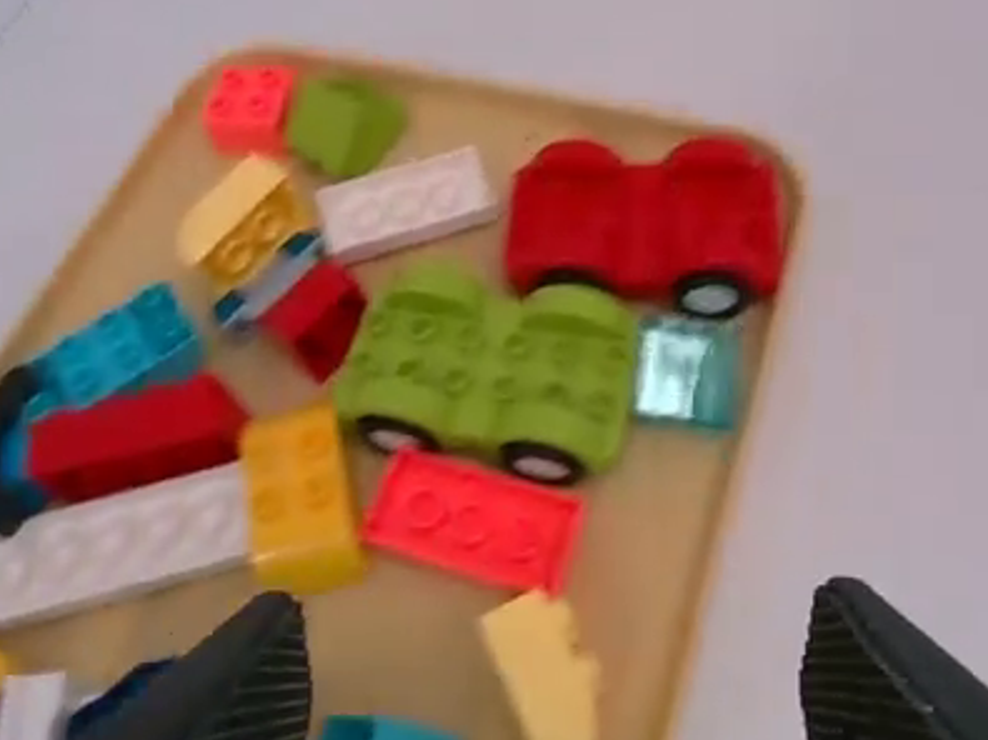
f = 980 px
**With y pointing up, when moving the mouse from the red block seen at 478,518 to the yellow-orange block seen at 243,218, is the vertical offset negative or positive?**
Positive.

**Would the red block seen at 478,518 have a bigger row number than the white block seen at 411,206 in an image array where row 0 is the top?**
Yes.

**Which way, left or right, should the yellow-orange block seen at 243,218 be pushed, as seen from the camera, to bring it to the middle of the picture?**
Right.

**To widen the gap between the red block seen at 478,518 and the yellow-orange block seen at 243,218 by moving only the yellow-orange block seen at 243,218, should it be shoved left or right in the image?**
Left.

